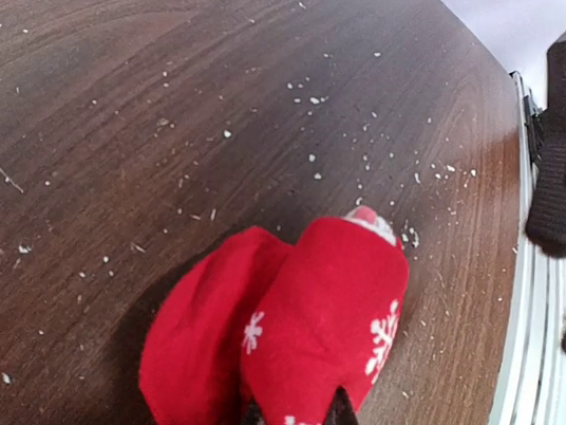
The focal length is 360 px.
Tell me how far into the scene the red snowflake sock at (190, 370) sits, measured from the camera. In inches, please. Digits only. 3
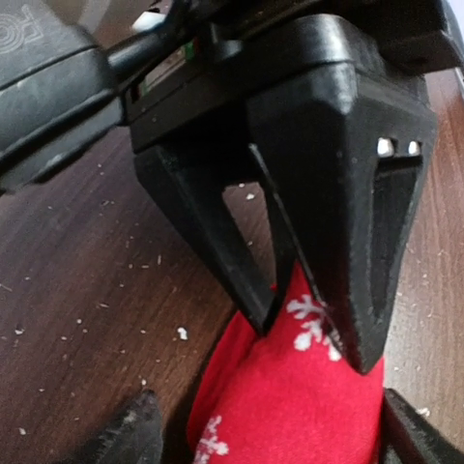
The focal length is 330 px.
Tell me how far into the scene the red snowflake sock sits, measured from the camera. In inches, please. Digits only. 3
